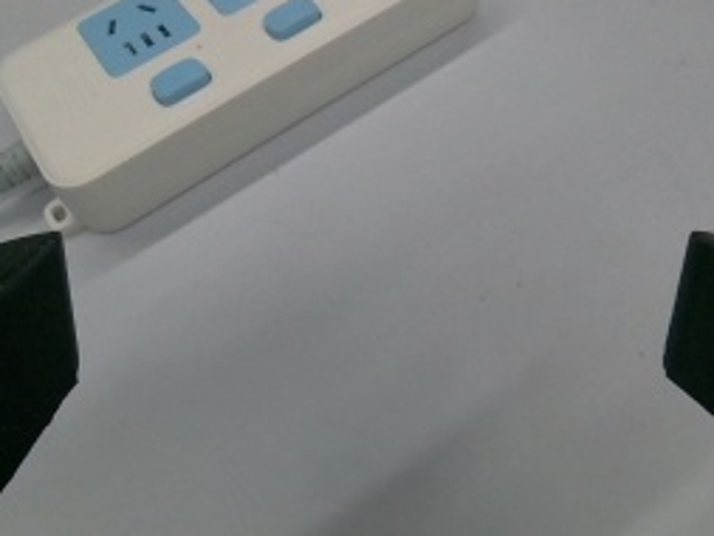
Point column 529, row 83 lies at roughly 8.4 in from the camera.
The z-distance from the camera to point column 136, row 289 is 7.4 in.
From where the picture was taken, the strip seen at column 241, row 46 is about 7.5 in away.
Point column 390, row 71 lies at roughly 8.6 in from the camera.
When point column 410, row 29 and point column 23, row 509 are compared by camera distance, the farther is point column 410, row 29.
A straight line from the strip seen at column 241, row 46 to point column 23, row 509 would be 5.8 in long.
